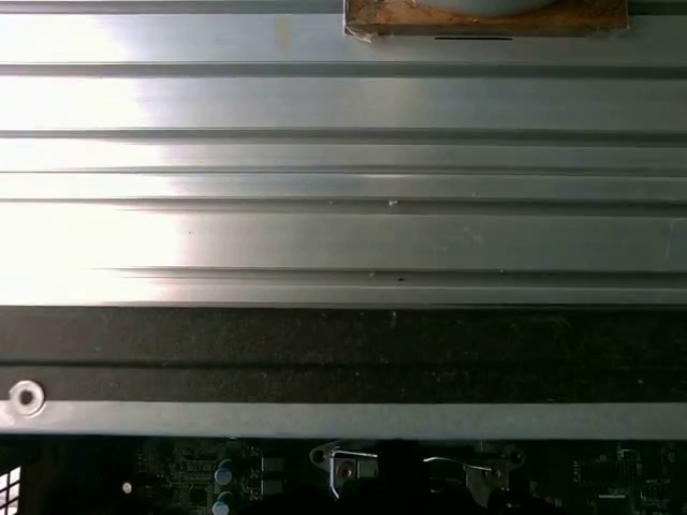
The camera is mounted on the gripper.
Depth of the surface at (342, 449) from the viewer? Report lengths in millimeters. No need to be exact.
202mm
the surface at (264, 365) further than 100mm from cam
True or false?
false
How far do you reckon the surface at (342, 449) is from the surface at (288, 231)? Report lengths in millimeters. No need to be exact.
117mm
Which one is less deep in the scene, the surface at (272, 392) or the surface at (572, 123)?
the surface at (272, 392)
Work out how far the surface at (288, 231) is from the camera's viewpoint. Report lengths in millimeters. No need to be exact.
241mm
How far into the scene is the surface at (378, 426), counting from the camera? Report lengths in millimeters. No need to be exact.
61mm
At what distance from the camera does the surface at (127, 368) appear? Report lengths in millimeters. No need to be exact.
61mm
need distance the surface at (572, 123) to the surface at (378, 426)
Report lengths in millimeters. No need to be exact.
241mm
